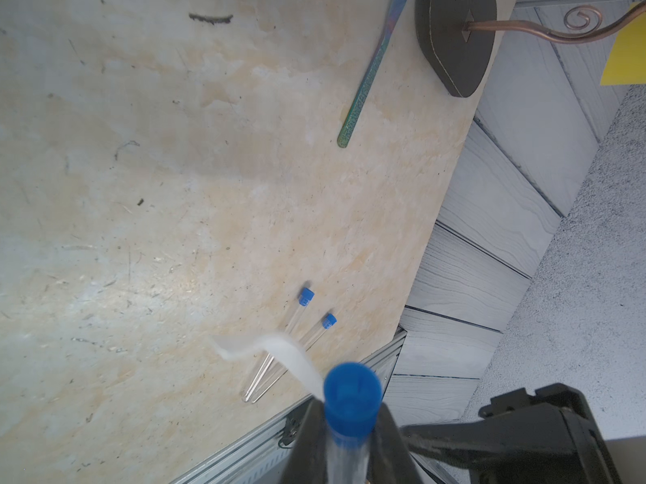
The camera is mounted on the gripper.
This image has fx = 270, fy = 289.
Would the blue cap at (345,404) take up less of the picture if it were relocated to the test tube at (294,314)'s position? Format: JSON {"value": "yes"}
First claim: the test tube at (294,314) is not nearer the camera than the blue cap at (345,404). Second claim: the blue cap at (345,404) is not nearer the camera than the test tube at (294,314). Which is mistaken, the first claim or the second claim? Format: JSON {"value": "the second claim"}
